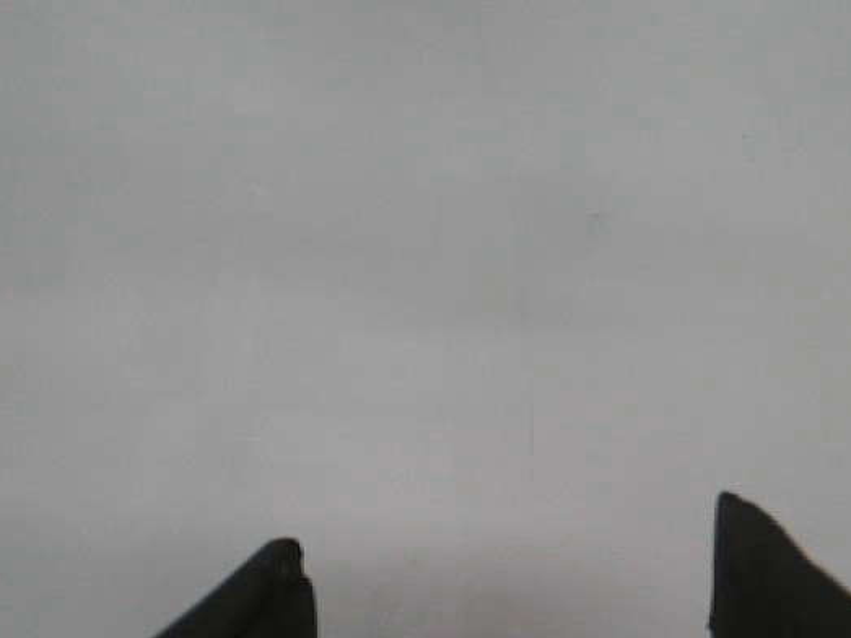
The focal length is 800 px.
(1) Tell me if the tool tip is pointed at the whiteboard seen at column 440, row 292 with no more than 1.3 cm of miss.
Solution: no
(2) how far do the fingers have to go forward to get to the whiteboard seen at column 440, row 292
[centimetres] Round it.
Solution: about 20 cm
